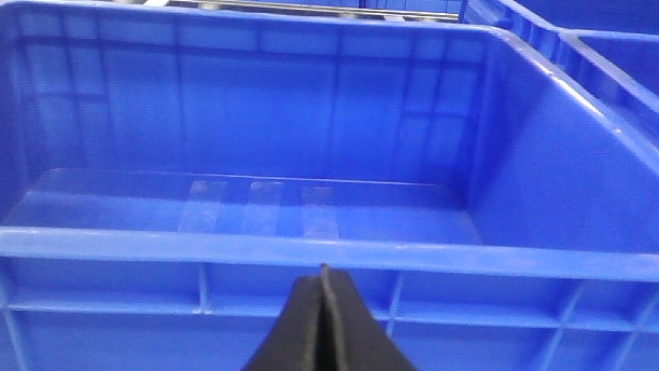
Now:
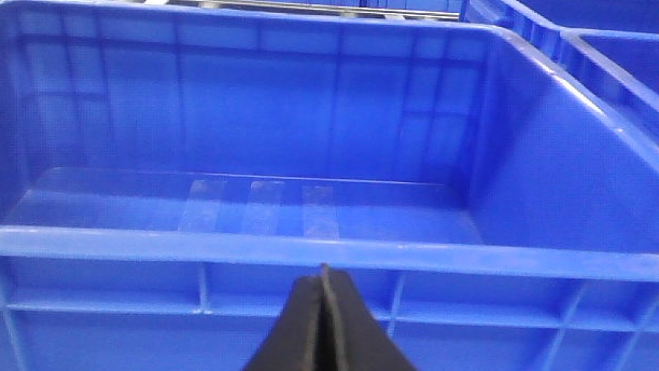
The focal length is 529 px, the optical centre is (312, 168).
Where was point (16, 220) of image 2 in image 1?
[17, 221]
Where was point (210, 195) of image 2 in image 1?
[210, 196]
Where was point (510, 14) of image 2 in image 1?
[509, 15]
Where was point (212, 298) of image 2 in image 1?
[212, 298]
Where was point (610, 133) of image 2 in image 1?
[607, 133]
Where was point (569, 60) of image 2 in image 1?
[567, 61]
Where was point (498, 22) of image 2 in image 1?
[496, 23]
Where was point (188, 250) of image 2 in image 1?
[189, 251]
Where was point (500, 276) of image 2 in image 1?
[498, 276]
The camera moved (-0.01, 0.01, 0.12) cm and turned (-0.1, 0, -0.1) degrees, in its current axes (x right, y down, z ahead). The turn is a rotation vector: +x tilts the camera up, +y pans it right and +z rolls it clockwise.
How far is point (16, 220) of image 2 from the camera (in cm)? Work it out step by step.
Match in image 1: (17, 221)
Lens distortion: small
Without the rotation = (17, 221) rotated by (0.1, 0, 0.1) degrees = (17, 220)
Disparity in x = 17 - 16 = 1 px, too small to triangulate
Depth ~ 43.6 cm
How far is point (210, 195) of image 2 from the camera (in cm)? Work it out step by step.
Match in image 1: (210, 196)
Lens distortion: small
Without the rotation = (210, 196) rotated by (0.1, 0, 0.1) degrees = (210, 195)
Disparity in x = 210 - 210 = 0 px, too small to triangulate
Depth ~ 48.7 cm
